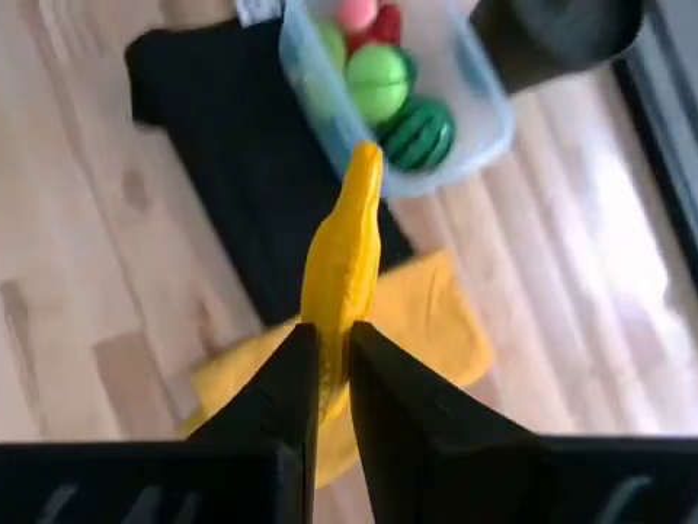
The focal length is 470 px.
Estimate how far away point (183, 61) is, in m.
0.347
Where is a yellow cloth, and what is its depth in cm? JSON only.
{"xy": [429, 315], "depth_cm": 39.5}
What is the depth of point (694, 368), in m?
0.461
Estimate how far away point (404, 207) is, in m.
0.406
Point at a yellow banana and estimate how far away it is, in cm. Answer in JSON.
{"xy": [345, 262], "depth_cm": 10.6}
